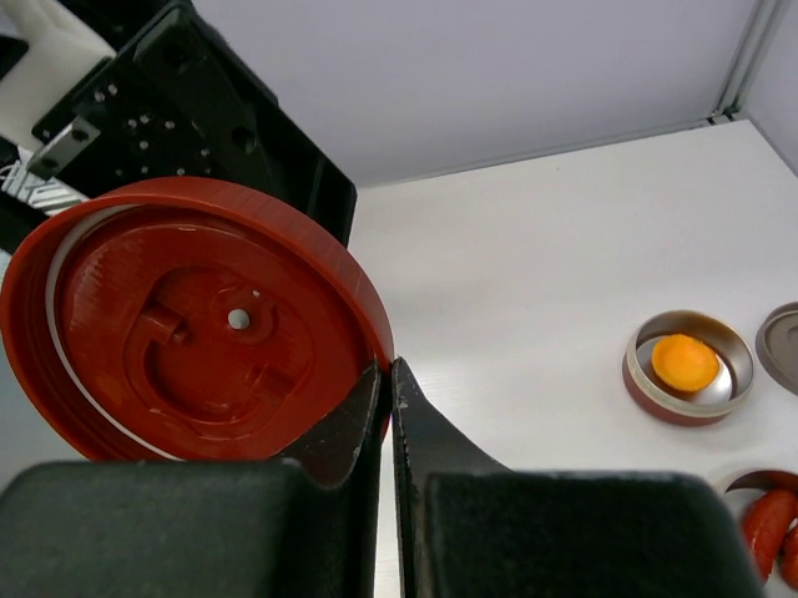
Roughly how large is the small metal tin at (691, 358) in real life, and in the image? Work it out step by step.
True size: about 12.0 cm
Endpoints: (666, 421), (709, 316)
Apparent size = sqrt((709 - 666)^2 + (421 - 316)^2) = 113 px
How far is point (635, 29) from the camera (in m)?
0.676
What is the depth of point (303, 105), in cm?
72.9
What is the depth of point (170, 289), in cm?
14.8
